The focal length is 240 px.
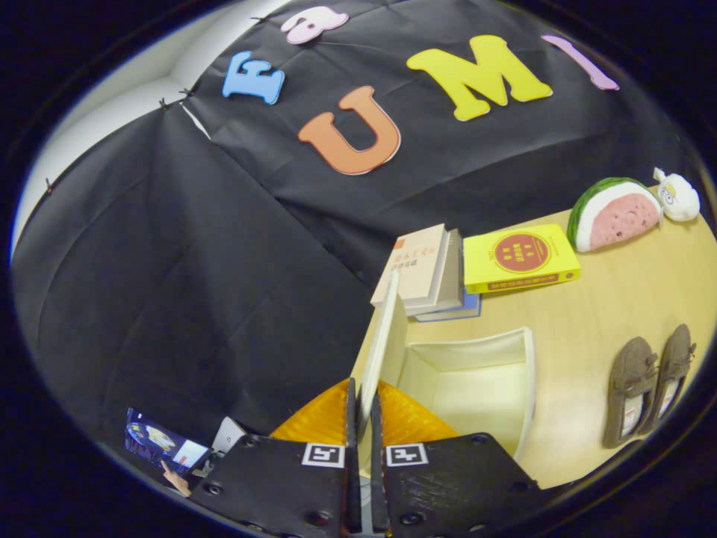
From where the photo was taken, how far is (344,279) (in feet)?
3.621

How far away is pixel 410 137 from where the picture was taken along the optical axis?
643mm

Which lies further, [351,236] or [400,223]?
[351,236]

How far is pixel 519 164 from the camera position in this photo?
55.6 cm

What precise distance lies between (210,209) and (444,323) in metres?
0.959

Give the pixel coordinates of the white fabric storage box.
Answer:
(526, 373)

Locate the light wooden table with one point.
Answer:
[595, 314]

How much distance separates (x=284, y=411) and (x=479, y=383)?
89.9 centimetres

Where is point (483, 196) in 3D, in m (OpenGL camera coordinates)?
(0.413, 0.282, -0.690)

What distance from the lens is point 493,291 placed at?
513 millimetres

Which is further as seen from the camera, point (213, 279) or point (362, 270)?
point (362, 270)

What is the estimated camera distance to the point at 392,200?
83.6 centimetres

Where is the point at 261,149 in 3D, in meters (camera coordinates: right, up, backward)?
(-0.412, 0.572, -0.831)

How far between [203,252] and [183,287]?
173 millimetres

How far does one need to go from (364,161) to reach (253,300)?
72.3 centimetres

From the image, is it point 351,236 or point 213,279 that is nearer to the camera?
point 213,279

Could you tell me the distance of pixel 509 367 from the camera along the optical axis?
0.336m

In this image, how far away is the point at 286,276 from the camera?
96.7 centimetres

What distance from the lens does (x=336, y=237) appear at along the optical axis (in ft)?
3.422
